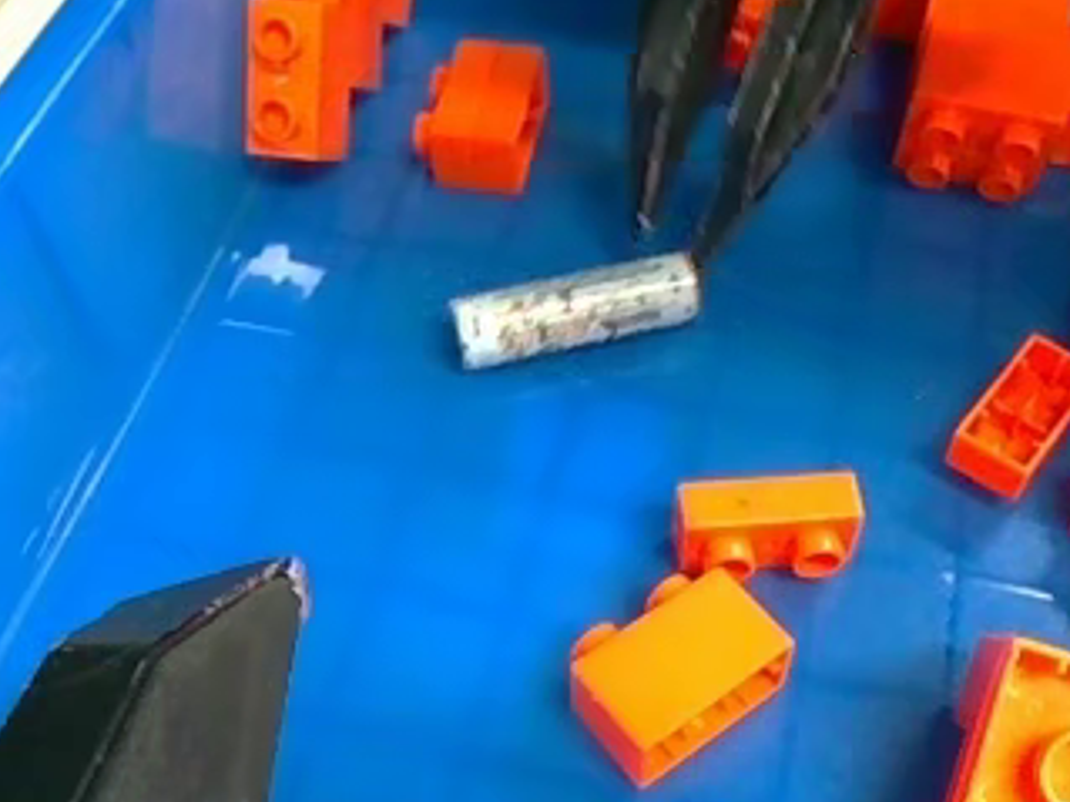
Prompt: Measured from the small orange plastic building brick @ (672, 679), is the white battery up or down in the camera frame?
Response: up

Prompt: Compared with 0.4 inches, is the small orange plastic building brick @ (672, 679) wider?
Response: yes

